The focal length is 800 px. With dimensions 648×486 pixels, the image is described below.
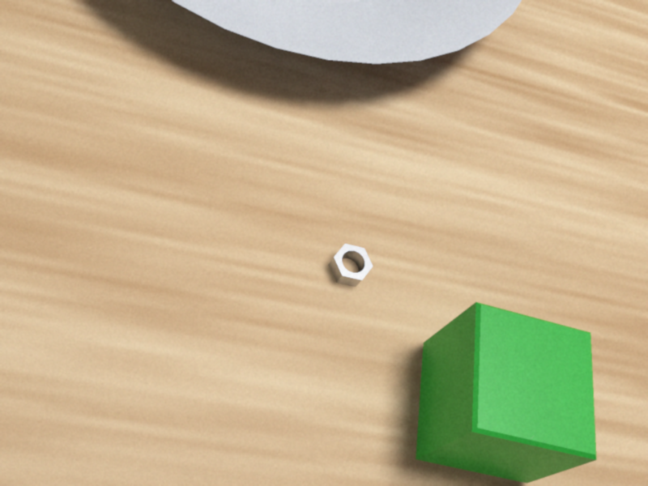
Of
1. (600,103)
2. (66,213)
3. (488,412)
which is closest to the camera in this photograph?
(488,412)

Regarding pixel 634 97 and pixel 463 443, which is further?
pixel 634 97

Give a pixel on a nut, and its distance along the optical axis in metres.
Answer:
(357, 258), 0.218 metres

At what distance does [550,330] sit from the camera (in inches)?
7.56

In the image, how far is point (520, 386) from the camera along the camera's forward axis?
0.598 ft

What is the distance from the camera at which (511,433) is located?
176 millimetres

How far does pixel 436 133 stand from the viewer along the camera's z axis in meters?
0.250

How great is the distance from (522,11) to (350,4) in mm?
71

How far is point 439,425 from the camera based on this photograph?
19.1 cm

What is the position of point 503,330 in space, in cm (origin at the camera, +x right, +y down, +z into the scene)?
(4.2, 2.0, 18.8)

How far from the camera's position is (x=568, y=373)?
188mm

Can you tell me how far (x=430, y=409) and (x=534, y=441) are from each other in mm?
29

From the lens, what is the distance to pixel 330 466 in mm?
193

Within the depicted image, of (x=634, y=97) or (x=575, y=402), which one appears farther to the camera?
(x=634, y=97)

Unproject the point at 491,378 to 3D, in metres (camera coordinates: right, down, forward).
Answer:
(0.038, 0.031, 0.181)

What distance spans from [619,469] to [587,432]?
45 millimetres

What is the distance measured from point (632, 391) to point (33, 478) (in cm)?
16.3

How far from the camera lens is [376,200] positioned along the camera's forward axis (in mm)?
232
